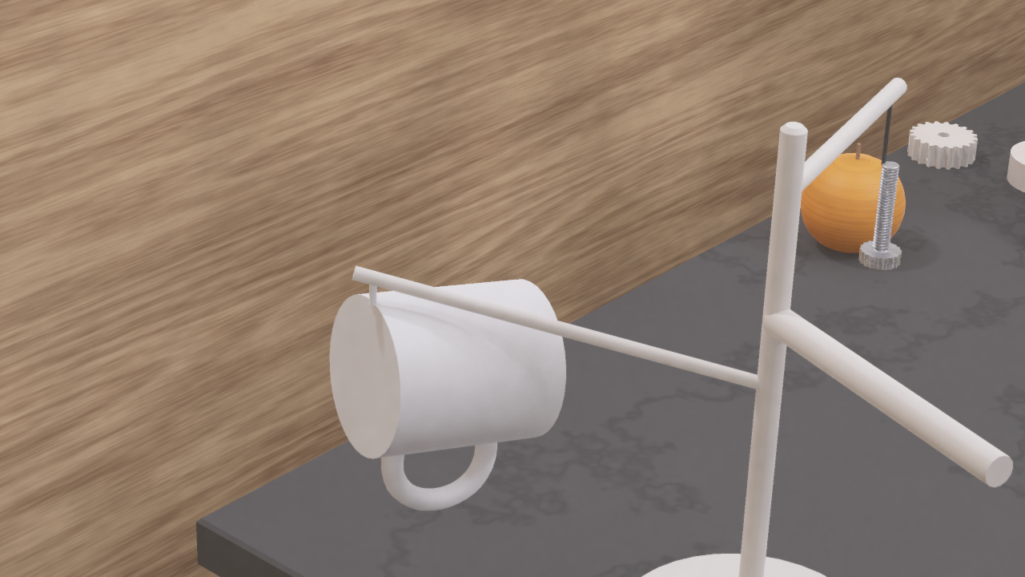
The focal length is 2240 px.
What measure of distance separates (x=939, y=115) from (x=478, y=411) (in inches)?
44.04

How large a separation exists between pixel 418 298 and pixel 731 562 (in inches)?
8.71

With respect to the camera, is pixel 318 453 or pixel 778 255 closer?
pixel 778 255

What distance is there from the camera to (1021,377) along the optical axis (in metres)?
1.266

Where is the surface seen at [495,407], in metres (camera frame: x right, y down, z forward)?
(-0.007, 0.051, 0.958)

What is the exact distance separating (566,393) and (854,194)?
0.249m

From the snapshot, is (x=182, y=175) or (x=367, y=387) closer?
(x=367, y=387)

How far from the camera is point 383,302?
95.0 cm

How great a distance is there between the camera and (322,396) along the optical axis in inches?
57.04

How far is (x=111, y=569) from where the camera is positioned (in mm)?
1349

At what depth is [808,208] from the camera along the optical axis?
138.3cm

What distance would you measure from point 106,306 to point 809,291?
1.371 ft

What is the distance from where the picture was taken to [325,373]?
4.737 ft

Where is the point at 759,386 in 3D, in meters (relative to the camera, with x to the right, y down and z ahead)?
(0.106, 0.042, 0.961)

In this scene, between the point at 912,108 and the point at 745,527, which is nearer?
the point at 745,527

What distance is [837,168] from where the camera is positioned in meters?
1.376

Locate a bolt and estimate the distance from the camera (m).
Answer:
(881,245), 1.032 m

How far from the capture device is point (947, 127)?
1.545 meters
